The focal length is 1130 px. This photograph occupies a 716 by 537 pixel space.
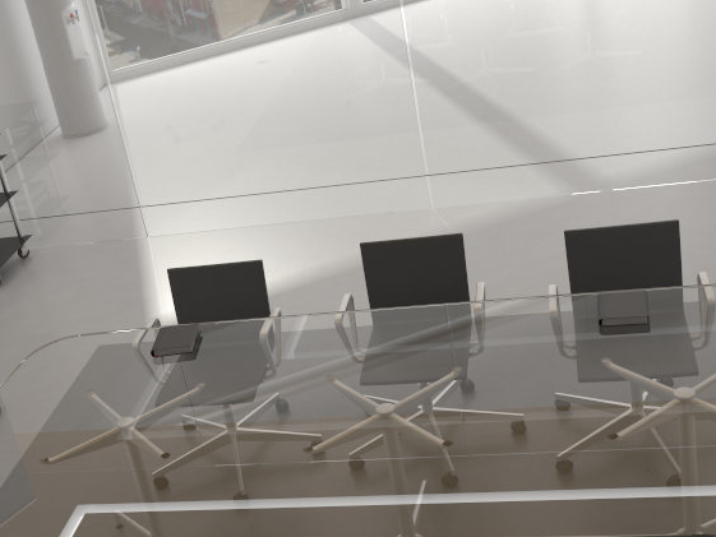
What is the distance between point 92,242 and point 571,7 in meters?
3.39

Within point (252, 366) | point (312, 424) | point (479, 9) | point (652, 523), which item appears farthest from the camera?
point (479, 9)

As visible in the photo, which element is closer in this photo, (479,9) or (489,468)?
(489,468)

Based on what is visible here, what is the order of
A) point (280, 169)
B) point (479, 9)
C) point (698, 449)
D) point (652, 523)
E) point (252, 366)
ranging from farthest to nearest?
point (280, 169) > point (479, 9) > point (252, 366) > point (698, 449) > point (652, 523)

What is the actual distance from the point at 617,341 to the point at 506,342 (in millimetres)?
361

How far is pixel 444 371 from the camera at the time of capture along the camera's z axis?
3783 mm

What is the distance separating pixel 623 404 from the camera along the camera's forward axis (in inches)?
136

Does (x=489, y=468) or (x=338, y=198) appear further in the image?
(x=338, y=198)

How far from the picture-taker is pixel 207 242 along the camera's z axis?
712cm

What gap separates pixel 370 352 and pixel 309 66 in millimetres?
3142

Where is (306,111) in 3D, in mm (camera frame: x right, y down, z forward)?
(-311, -950, 6849)

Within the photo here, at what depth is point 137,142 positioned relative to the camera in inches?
279

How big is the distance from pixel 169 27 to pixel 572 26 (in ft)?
7.69

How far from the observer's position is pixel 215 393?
153 inches

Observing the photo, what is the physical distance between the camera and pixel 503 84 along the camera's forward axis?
6.61 metres

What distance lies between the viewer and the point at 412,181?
6.95 meters

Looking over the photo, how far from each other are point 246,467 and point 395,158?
147 inches

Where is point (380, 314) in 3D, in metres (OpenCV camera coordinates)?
(0.08, 0.17, 4.23)

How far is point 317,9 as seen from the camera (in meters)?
6.57

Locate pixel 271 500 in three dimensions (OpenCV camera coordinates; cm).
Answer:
(-25, 67, 327)

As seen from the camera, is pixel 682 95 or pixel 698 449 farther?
pixel 682 95

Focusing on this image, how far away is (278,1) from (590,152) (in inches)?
79.3

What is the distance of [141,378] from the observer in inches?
161
